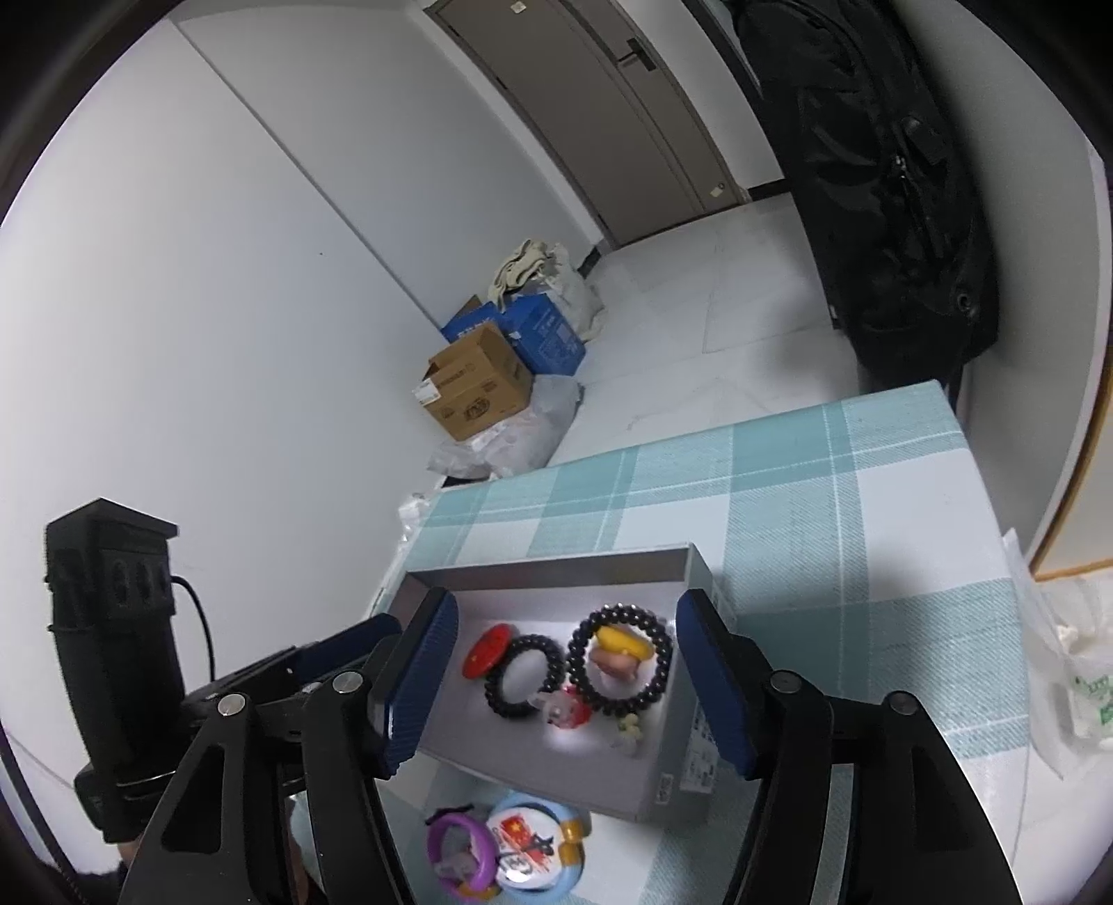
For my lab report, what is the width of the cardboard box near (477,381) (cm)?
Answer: roughly 28.7 cm
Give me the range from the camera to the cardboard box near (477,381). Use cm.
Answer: roughly 108.3 cm
